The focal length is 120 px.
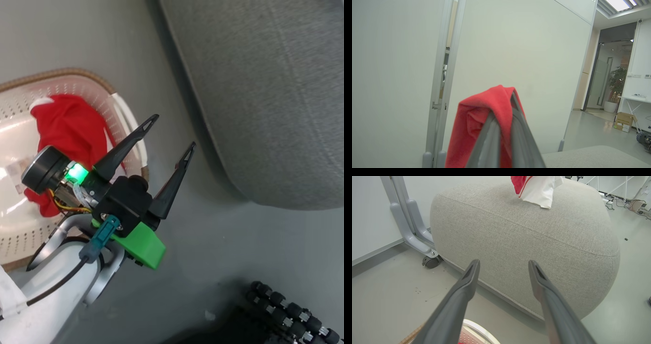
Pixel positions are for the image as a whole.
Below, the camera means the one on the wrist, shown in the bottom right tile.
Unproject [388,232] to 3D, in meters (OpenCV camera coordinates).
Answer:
(-0.478, -0.114, 0.493)

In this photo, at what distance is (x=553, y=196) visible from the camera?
0.359 metres

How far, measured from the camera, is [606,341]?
1.383 feet

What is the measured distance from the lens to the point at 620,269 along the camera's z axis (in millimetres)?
742

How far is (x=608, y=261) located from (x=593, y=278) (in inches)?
1.72

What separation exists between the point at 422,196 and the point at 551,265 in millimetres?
640

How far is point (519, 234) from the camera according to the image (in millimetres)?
264

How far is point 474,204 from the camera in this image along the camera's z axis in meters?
0.307

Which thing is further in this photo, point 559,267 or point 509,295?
point 509,295

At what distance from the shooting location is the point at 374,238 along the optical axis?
1.490 feet

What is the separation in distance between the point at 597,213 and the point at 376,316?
73.8 cm

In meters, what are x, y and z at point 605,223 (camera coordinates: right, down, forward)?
(0.259, -0.091, 0.291)

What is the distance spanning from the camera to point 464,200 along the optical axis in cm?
31.9

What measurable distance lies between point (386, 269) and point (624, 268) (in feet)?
4.309

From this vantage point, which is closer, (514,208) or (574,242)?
(574,242)

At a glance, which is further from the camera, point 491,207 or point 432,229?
point 432,229

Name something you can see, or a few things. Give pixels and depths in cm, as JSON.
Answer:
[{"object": "caster", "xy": [431, 262], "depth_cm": 52.6}]

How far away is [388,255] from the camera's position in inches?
21.88
